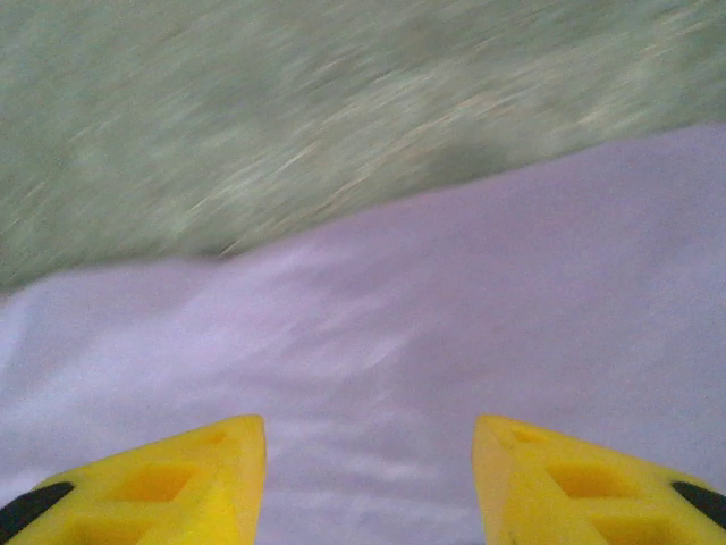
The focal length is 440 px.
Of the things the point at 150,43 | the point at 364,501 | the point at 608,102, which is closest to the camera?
the point at 608,102

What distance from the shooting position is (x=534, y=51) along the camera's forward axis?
0.414 feet

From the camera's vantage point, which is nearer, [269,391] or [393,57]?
[393,57]

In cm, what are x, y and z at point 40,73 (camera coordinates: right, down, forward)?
(-11.7, -7.0, 15.7)

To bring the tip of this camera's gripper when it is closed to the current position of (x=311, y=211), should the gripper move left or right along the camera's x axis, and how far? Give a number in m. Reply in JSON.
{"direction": "left", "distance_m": 0.019}

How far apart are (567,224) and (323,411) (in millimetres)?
106

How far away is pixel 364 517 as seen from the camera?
17.1 centimetres

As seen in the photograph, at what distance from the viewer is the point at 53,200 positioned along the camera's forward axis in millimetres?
167

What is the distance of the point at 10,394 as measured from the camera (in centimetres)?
19.1

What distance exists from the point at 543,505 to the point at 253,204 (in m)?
0.124

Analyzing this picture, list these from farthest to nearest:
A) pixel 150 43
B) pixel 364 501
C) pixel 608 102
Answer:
pixel 364 501
pixel 150 43
pixel 608 102

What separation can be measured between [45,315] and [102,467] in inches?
5.62

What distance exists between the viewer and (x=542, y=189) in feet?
0.438

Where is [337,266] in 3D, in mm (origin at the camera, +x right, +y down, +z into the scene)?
(-10, -1, 151)

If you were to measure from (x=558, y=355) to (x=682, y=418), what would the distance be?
0.043 m

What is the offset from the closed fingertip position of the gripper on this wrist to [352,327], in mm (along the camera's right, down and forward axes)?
(-6, -15, 61)

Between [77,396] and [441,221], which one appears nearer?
[441,221]

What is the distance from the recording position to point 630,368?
0.459 feet

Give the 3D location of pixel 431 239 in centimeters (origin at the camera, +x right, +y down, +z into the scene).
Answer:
(2.1, -1.0, 14.3)

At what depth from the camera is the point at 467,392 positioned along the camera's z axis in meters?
0.152

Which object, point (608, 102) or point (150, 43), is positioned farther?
point (150, 43)

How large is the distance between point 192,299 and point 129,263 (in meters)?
0.028

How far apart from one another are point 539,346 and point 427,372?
0.038 meters

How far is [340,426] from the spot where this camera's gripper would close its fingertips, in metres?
0.075

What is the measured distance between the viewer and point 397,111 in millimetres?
137

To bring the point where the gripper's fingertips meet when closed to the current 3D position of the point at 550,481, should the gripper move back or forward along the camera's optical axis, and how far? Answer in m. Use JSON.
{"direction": "back", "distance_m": 0.029}

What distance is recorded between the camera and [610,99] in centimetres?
12.5
